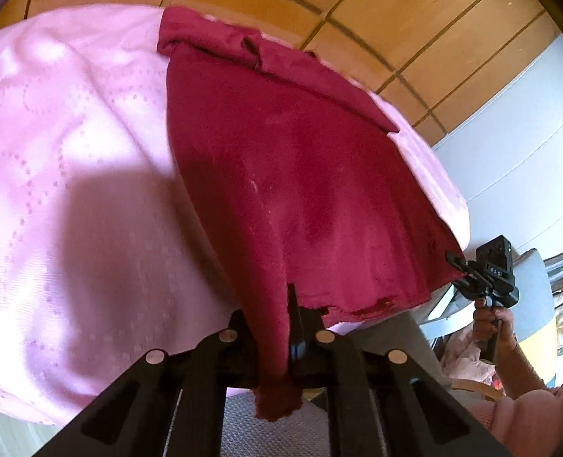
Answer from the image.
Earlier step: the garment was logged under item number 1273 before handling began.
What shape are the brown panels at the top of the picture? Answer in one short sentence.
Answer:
The brown panels are rectangular.
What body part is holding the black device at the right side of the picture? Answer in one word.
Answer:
Hand
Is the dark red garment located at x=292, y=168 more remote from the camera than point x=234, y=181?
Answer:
Yes
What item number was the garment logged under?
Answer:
Item number 1273
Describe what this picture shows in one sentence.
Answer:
A dark red garment is spread over a pink patterned cloth and held by a black gripper in the foreground, while a hand on the right holds another black gripper at its edge.
